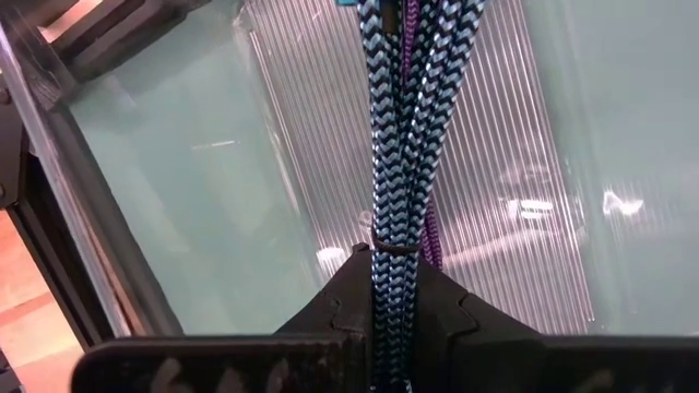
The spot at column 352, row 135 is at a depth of 174 mm.
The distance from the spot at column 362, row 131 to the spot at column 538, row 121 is 79 mm.
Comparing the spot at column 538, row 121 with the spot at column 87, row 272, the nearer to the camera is the spot at column 538, row 121.
